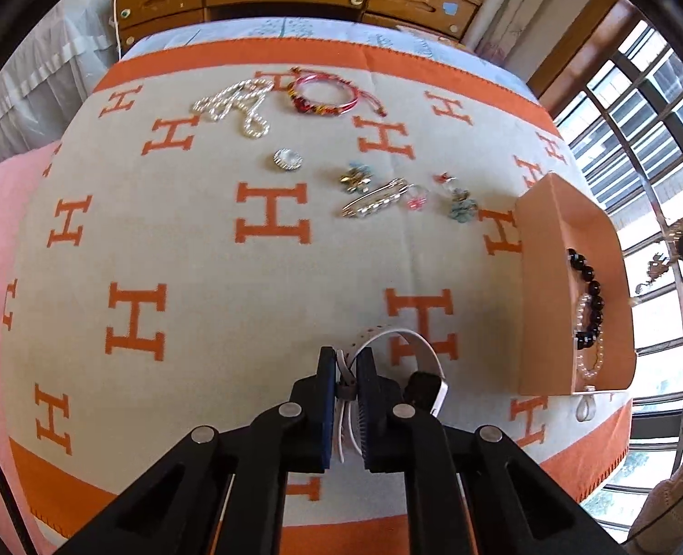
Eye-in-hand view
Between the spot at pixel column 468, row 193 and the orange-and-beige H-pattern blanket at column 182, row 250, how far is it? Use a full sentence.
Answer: The orange-and-beige H-pattern blanket at column 182, row 250 and the spot at pixel column 468, row 193 sit about 21.6 centimeters from each other.
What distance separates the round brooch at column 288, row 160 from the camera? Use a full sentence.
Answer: Looking through the camera, the round brooch at column 288, row 160 is about 18.6 centimeters away.
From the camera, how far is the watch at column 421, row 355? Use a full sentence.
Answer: The watch at column 421, row 355 lies at roughly 15.2 centimeters from the camera.
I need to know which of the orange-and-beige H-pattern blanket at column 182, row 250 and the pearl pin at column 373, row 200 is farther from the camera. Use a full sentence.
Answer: Comparing the orange-and-beige H-pattern blanket at column 182, row 250 with the pearl pin at column 373, row 200, the object at greater depth is the pearl pin.
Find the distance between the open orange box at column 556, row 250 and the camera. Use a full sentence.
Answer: The open orange box at column 556, row 250 appears at a camera distance of 15.4 centimeters.
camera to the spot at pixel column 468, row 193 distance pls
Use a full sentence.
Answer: The range from the camera to the spot at pixel column 468, row 193 is 20.7 centimeters.
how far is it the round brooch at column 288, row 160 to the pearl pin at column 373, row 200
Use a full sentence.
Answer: The round brooch at column 288, row 160 and the pearl pin at column 373, row 200 sit about 6.7 centimeters from each other.
